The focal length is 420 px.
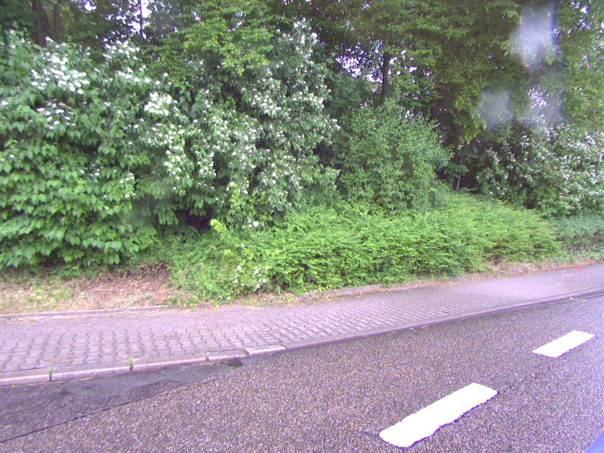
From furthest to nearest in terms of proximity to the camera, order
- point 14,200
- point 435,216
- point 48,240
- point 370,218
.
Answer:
point 435,216 → point 370,218 → point 48,240 → point 14,200

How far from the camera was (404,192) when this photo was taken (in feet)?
30.1

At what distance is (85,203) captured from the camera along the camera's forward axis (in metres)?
5.95

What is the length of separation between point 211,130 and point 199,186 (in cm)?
89

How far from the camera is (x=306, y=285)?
7386 mm

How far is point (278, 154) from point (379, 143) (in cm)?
277

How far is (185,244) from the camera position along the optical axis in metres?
7.09

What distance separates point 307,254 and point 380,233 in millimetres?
1673

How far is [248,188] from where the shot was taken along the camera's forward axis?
7717mm

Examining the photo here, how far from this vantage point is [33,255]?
5992mm

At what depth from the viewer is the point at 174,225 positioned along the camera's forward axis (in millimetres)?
7583

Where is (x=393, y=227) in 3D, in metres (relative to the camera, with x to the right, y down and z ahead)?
(1.82, 0.02, 8.49)

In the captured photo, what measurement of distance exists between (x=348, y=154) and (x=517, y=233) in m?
4.88

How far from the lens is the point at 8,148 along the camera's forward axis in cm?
552

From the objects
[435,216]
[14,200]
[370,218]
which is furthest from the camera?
[435,216]

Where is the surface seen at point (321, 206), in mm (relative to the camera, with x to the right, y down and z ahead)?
(366, -364, 7945)

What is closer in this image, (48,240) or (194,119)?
(48,240)

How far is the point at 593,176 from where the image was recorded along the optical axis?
13.5 metres

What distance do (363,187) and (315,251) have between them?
2.54 m

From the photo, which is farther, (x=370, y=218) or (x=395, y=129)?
(x=395, y=129)

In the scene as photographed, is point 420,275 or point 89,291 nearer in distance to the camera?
point 89,291

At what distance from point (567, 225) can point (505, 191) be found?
6.17 feet

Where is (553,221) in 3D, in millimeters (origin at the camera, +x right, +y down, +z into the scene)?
(6966, -130, 12079)
